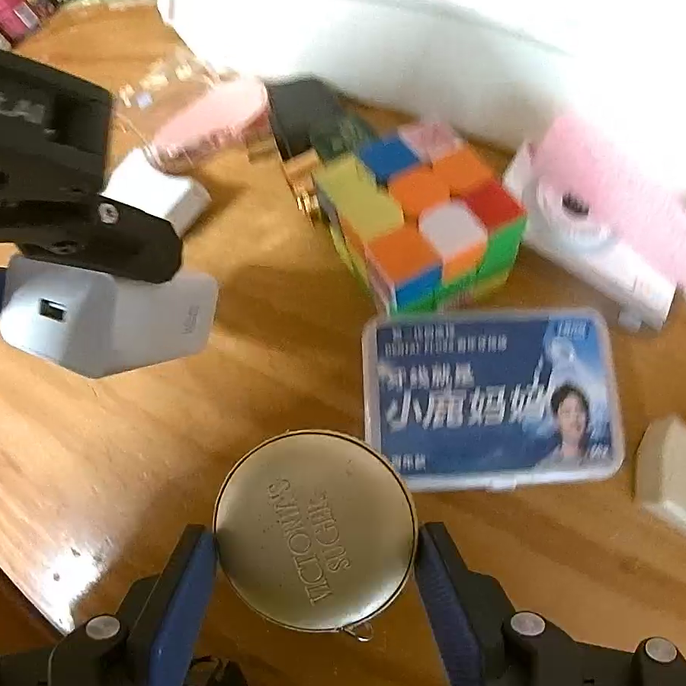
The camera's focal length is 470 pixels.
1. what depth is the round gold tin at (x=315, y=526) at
4.5 in.
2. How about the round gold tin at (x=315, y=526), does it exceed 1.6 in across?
Yep.
